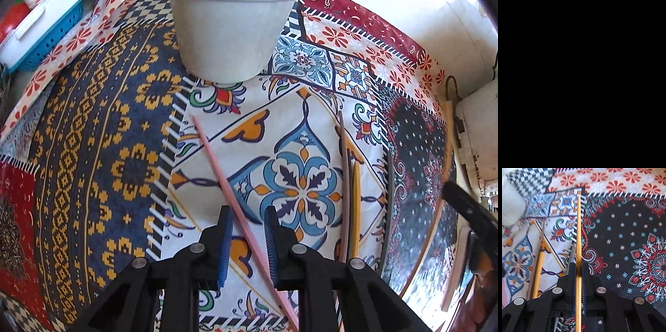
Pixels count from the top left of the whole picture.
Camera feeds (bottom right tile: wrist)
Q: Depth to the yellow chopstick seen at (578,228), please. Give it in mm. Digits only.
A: 140
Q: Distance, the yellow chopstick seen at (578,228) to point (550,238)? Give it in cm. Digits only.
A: 8.4
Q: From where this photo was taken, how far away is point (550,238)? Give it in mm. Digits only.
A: 206
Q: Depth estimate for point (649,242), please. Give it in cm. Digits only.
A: 16.5
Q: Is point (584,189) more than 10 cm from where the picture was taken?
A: Yes
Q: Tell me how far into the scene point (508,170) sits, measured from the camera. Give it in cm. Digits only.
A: 28.2
